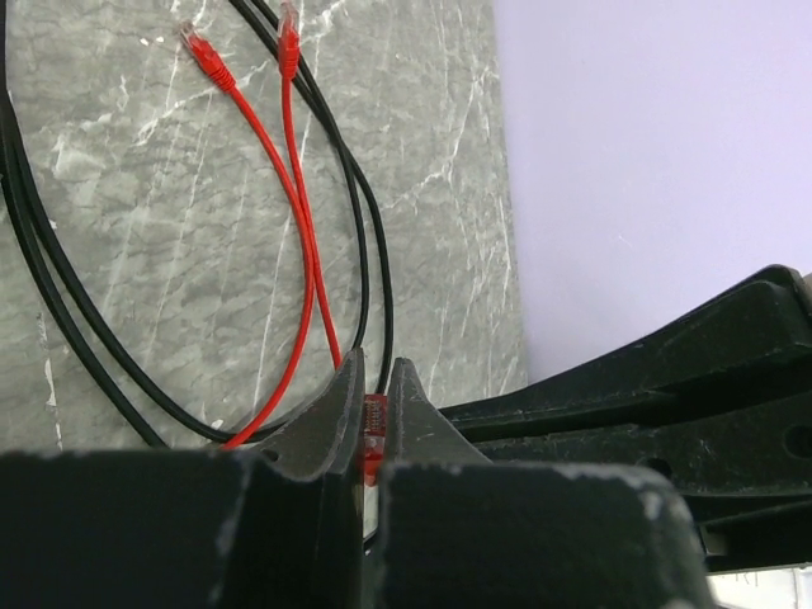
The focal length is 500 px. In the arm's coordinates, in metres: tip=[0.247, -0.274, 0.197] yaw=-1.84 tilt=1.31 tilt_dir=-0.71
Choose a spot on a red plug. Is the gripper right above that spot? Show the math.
Red plug: pixel (201, 50)
Where the gripper would land: (99, 375)
Gap right in the picture ~ 0.033 m
Gap up in the picture ~ 0.200 m
Picture right, in the arm's axes = (cos(yaw), sin(yaw)) = (cos(-1.84), sin(-1.84)) = (-0.266, -0.964)
Picture up, in the arm's axes = (-sin(yaw), cos(yaw)) = (0.964, -0.266)
Move = gap right * picture right + gap up * picture up = 0.033 * (-0.266, -0.964) + 0.200 * (0.964, -0.266) = (0.184, -0.085) m
Target = tip + move = (0.247, -0.274) + (0.184, -0.085) = (0.431, -0.359) m
Distance to move = sqrt(0.184**2 + (-0.085)**2) = 0.203 m
Lined up (within 0.02 m)? 0.203 >= 0.02, so no
